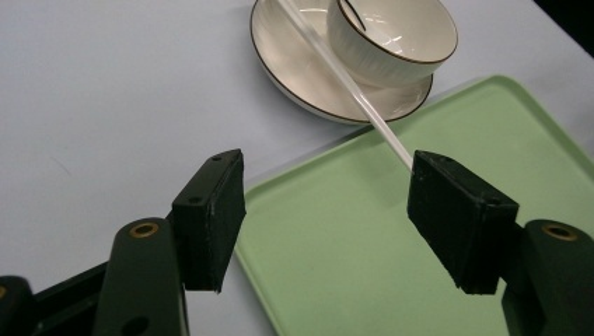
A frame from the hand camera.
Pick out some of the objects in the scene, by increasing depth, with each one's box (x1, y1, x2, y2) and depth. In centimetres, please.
1. green tray: [237, 76, 594, 336], 22.6 cm
2. white ceramic plate: [251, 0, 433, 123], 28.6 cm
3. white ceramic bowl: [326, 0, 458, 87], 29.0 cm

